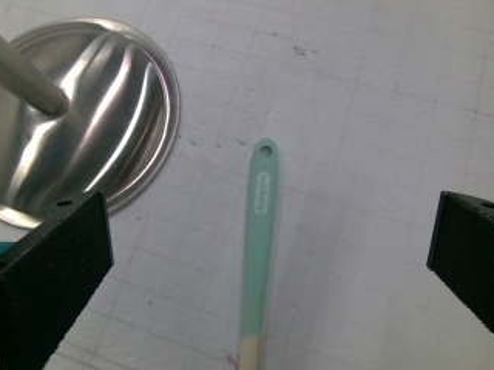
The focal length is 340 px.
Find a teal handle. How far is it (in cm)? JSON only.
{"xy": [258, 224], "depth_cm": 18.8}
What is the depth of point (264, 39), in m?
0.221
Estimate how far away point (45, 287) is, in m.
0.066
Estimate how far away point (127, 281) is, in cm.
18.6
